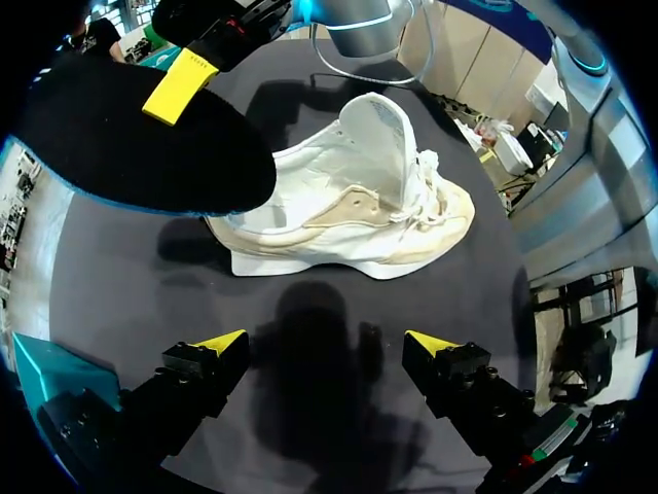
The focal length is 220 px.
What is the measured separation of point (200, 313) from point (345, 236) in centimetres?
17.5

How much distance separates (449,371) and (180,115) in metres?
0.167

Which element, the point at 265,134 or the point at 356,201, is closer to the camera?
the point at 356,201

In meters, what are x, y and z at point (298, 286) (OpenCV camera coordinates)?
(-0.030, 0.036, 0.222)

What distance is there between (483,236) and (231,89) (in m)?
0.586

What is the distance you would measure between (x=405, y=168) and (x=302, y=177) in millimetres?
114

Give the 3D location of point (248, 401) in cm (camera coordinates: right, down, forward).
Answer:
(-8.1, 15.3, 17.3)

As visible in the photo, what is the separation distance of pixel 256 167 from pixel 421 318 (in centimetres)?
21.7

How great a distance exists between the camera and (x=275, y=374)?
0.616ft

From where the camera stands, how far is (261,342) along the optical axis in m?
0.198

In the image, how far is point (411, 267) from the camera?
0.220 m

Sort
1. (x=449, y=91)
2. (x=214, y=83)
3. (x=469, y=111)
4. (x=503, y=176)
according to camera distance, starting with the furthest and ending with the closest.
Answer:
(x=469, y=111) → (x=449, y=91) → (x=503, y=176) → (x=214, y=83)

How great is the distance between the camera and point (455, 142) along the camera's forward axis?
0.342 metres

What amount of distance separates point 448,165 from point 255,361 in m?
0.401

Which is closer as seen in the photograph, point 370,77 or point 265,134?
point 265,134

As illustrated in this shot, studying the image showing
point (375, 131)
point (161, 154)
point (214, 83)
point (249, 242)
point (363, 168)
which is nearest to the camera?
point (161, 154)

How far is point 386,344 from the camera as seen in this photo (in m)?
0.207

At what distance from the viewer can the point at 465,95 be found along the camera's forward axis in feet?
5.262

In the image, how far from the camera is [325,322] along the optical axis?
0.211 meters

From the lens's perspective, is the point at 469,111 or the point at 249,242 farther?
the point at 469,111

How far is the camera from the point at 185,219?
0.783 feet

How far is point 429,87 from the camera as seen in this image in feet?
5.425

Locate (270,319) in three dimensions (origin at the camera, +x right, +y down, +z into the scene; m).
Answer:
(-0.057, 0.068, 0.207)
